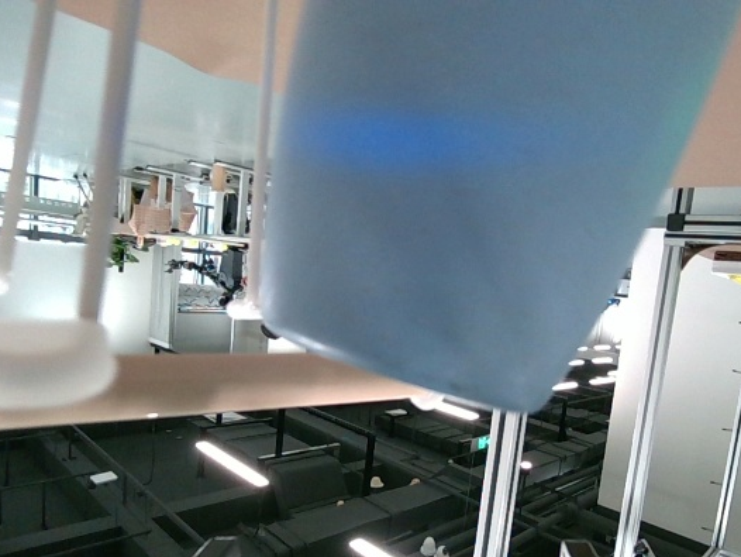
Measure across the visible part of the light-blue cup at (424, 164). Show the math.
Actual size ≈ 7.1 cm
Edge pixels: (279, 135), (653, 210)
Apparent size = √((653 − 279)² + (210 − 135)²) = 381 px
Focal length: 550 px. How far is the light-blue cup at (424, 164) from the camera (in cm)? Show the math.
Depth = focal length × actual size / apparent size = 550 × 7.1 / 381 = 10.2 cm
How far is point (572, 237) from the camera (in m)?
0.100
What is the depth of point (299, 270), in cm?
10.6
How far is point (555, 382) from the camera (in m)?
0.110
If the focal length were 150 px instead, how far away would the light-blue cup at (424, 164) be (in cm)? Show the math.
Depth = focal length × actual size / apparent size = 150 × 7.1 / 381 = 2.8 cm
